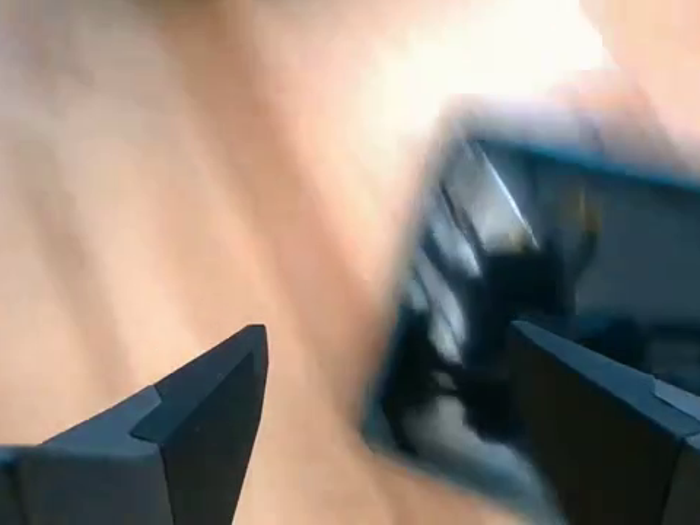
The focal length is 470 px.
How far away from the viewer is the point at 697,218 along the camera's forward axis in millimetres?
132

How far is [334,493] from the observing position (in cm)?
16.0

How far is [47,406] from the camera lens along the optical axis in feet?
0.663

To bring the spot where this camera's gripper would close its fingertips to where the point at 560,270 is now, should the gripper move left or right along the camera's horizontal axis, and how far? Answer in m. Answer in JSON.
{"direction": "right", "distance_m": 0.054}

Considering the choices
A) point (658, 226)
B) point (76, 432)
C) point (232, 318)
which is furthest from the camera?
point (232, 318)

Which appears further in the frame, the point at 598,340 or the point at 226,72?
the point at 226,72

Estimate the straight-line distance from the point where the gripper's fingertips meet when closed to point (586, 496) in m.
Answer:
0.047

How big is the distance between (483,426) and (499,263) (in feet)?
0.168

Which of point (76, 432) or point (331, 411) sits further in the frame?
point (331, 411)

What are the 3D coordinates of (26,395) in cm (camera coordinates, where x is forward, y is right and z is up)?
(20.6, -14.3, -5.9)

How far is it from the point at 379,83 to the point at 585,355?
0.380 feet

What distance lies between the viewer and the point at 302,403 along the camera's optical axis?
166 mm

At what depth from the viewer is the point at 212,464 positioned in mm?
73

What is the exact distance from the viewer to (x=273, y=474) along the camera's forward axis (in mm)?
168

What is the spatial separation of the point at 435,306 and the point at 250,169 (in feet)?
0.280

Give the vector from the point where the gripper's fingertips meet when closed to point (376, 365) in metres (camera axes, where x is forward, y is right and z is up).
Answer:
(0.049, -0.001, -0.015)

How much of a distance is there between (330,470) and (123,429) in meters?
0.115

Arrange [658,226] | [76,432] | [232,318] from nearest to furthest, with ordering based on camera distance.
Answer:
1. [76,432]
2. [658,226]
3. [232,318]

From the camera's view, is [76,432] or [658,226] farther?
[658,226]

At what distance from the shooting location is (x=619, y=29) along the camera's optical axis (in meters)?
0.142

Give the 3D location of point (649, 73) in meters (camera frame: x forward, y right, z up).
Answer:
(0.138, 0.088, 0.056)

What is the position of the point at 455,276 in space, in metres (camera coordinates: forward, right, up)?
(0.152, 0.034, -0.004)

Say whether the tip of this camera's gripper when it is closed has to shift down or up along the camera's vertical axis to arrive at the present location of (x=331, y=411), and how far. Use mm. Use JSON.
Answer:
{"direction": "down", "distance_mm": 32}

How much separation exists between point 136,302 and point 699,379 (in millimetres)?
194

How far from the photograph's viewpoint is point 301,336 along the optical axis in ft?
0.549

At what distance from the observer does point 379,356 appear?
0.520 ft

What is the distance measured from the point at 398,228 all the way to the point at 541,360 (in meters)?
0.078
